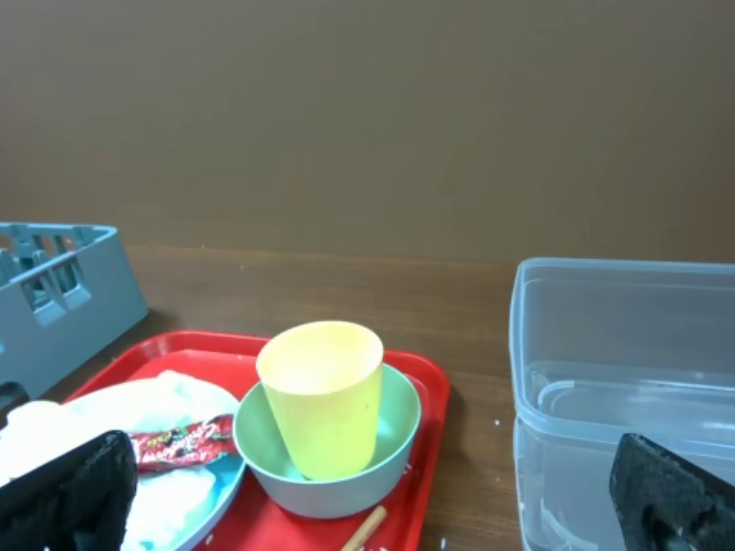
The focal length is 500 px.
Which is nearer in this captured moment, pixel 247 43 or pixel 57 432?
pixel 57 432

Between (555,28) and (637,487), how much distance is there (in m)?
0.514

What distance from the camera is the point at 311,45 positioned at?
571mm

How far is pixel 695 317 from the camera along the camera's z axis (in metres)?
0.351

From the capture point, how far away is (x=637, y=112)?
1.642 feet

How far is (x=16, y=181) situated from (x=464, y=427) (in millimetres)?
829

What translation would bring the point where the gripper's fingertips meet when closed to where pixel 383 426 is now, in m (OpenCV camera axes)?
(0.010, 0.065, 0.234)

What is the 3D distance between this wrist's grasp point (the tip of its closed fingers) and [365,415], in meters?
0.202

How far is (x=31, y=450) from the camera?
0.338 meters

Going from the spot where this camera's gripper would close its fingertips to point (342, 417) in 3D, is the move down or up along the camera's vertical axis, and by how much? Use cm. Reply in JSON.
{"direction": "down", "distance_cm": 4.6}

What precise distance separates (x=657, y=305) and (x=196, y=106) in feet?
1.897

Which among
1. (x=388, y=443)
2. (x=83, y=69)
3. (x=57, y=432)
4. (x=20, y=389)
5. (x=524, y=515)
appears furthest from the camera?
(x=83, y=69)

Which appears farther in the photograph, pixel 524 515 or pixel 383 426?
pixel 383 426

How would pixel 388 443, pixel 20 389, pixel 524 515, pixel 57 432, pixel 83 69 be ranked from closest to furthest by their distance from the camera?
pixel 524 515 < pixel 388 443 < pixel 57 432 < pixel 20 389 < pixel 83 69

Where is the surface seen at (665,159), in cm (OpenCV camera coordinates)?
(31.1, -12.1, 51.2)

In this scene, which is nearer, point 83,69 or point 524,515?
point 524,515

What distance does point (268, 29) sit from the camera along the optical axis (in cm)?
57.8

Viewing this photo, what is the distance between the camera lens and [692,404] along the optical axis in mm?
359

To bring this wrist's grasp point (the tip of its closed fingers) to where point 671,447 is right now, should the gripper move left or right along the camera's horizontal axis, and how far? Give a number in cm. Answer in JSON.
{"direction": "right", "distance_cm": 13.0}

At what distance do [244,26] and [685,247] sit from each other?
0.565 metres

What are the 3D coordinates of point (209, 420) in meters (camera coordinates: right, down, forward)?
(-0.114, 0.105, 0.360)

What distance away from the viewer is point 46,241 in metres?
0.577

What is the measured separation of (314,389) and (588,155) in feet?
1.295

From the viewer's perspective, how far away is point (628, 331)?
373mm

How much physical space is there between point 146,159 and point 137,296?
0.850 ft

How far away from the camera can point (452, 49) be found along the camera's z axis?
528 mm

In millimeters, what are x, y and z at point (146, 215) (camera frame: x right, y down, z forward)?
(-336, -92, 757)
